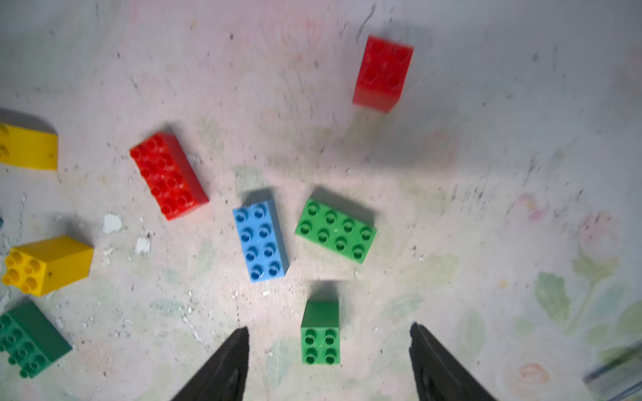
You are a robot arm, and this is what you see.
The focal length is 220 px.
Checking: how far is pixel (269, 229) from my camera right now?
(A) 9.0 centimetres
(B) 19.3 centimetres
B
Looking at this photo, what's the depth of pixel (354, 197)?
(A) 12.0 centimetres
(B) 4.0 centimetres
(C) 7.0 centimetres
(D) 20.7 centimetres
D
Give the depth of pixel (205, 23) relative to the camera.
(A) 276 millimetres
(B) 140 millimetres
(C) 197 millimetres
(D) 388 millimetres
C
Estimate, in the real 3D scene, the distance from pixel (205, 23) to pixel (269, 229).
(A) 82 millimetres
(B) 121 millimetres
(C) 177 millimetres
C
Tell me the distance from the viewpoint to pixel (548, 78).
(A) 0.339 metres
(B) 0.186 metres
B
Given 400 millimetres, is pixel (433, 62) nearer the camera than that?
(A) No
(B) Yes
B
